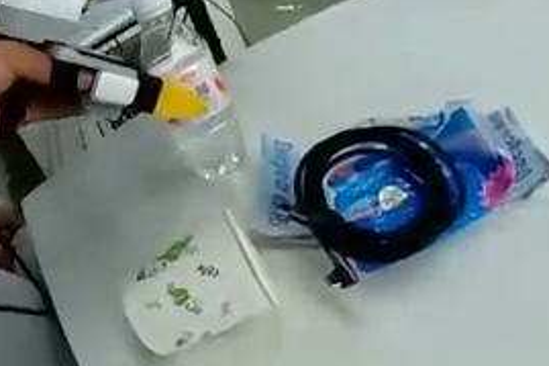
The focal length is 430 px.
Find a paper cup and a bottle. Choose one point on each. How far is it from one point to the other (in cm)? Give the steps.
Paper cup: at (203, 283), depth ≈ 22.9 cm
Bottle: at (172, 48), depth ≈ 30.4 cm
Offset across the image ≈ 17.8 cm
Depth offset = 30.4 − 22.9 = 7.5 cm
Distance = √(offset across the image² + depth offset²) = √(17.8² + 7.5²) = 19.3 cm
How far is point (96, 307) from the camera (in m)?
0.32
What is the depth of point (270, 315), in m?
0.26
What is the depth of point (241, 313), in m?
0.23
